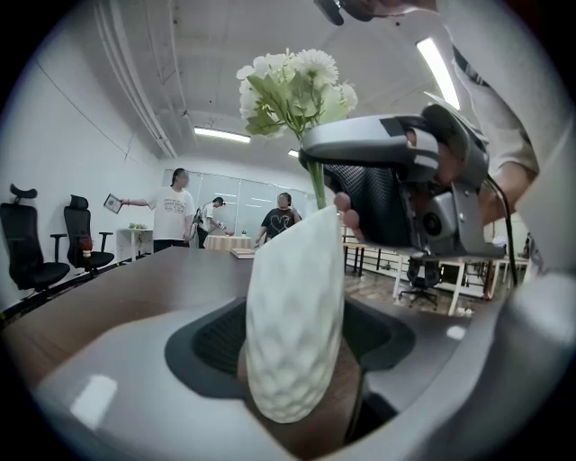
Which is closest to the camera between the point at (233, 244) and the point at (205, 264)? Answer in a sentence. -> Depth-wise, of the point at (233, 244) and the point at (205, 264), the nearer is the point at (205, 264).
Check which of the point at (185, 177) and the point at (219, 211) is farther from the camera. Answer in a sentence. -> Depth comparison of the point at (185, 177) and the point at (219, 211): the farther is the point at (219, 211).
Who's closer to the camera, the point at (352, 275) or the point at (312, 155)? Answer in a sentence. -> Comparing the point at (352, 275) with the point at (312, 155), the nearer to the camera is the point at (312, 155).
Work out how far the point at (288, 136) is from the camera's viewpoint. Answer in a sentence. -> From where the picture was taken, the point at (288, 136) is about 3.40m away.
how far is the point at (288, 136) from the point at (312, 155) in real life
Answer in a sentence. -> Taking depth into account, the point at (312, 155) and the point at (288, 136) are 4.19m apart.
